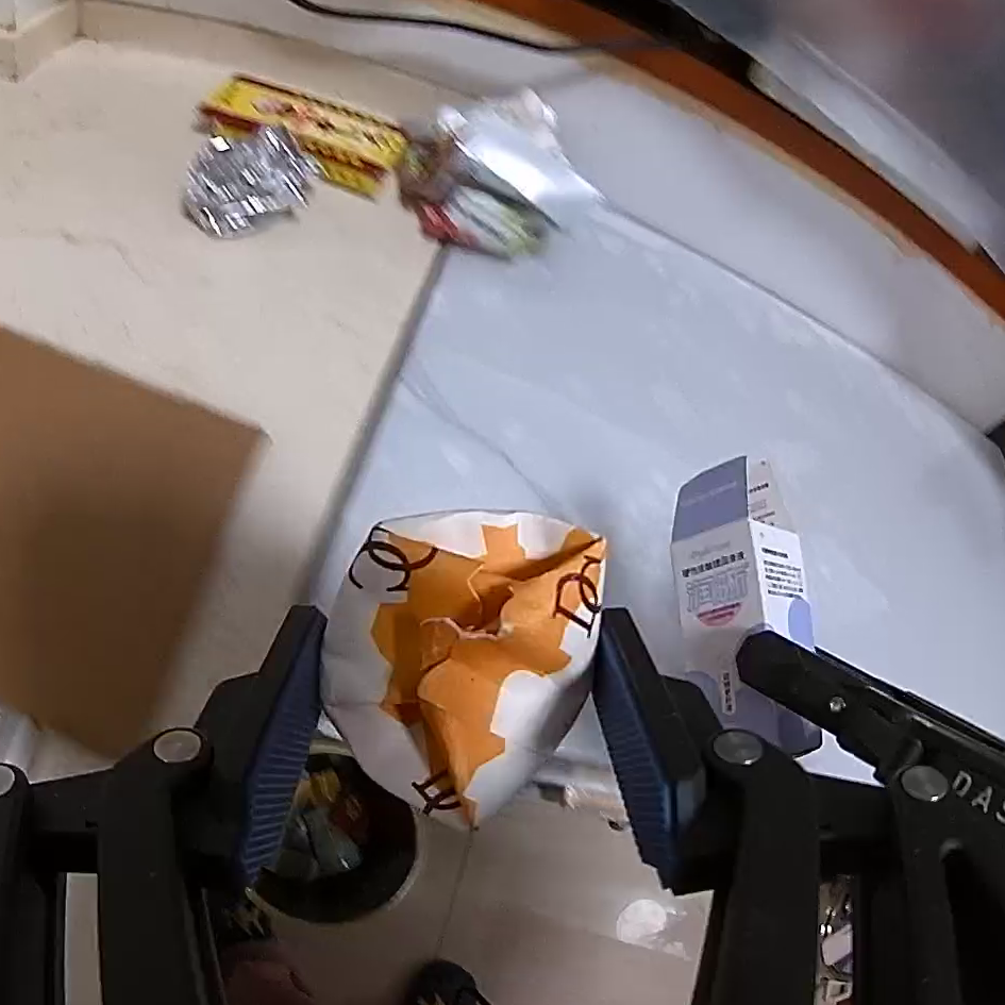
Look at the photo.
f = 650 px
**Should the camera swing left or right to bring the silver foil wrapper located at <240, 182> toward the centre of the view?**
left

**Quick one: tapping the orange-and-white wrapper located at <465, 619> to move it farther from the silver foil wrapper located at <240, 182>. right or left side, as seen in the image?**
left

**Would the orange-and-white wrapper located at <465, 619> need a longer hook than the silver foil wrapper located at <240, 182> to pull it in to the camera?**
no

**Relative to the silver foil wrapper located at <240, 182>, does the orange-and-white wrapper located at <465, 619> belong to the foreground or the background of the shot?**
the foreground

